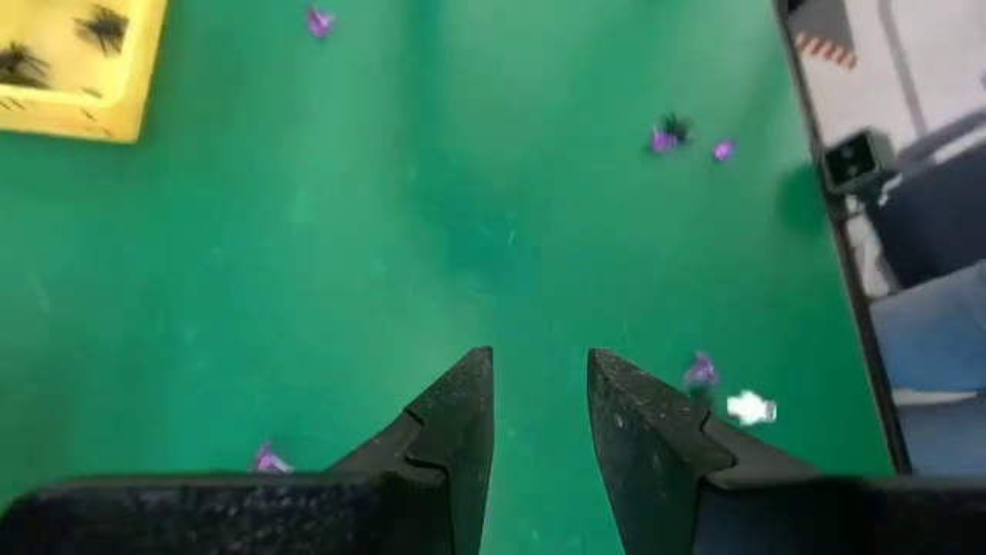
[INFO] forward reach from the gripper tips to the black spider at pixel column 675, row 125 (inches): 13.7
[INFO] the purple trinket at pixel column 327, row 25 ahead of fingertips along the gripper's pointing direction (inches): 11.7
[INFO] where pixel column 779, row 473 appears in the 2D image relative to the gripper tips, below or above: below
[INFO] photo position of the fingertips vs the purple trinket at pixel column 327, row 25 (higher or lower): lower
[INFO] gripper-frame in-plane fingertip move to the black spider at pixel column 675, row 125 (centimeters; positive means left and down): [-14.1, -3.6]
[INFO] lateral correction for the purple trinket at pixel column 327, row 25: left
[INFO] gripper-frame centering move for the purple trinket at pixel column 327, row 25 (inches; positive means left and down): [5.2, -4.2]
